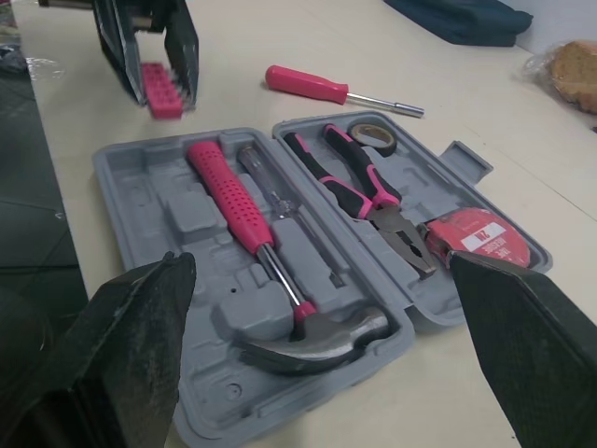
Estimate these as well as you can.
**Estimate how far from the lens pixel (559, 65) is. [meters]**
The camera sees pixel (559, 65) at a depth of 0.514 meters.

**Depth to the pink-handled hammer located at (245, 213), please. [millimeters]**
The estimated depth of the pink-handled hammer located at (245, 213) from the camera is 221 millimeters.

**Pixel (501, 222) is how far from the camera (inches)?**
Pixel (501, 222) sits 9.9 inches from the camera.

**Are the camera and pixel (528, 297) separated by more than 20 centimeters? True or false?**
false

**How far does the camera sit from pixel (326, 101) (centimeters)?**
From the viewpoint of this photo, pixel (326, 101) is 38.4 centimeters away.

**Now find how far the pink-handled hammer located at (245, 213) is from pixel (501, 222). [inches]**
The distance separating pixel (501, 222) and the pink-handled hammer located at (245, 213) is roughly 6.9 inches.

